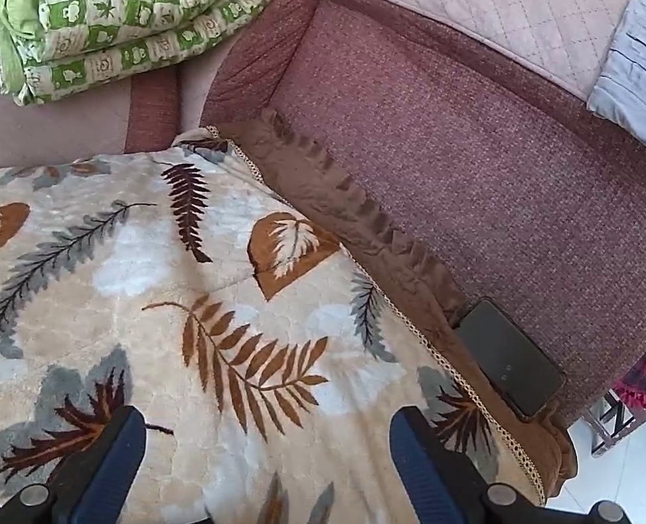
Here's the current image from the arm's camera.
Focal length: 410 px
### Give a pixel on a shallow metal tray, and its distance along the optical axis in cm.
This image doesn't seem to have a shallow metal tray in it.

### Report the depth value at the black smartphone. Reply in plain English.
46.6 cm from the camera.

### Find the depth of the brown ruffled cover at (337, 209). Reply in plain English.
About 62.6 cm.

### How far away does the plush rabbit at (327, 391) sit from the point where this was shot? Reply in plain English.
I can't find the plush rabbit in this picture.

### Which of pixel (411, 123) and the folded green-and-white checked quilt at (131, 4) is the camera farther from? Reply in plain English.
My answer is pixel (411, 123).

